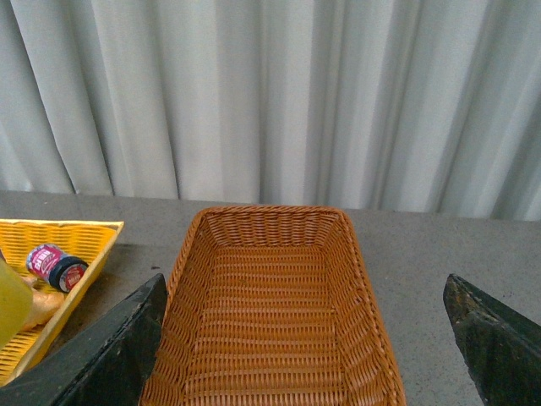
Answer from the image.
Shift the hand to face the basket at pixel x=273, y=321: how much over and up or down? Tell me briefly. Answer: I'd say 0.2 inches left and 10.3 inches down.
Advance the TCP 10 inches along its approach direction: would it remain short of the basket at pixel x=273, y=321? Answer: no
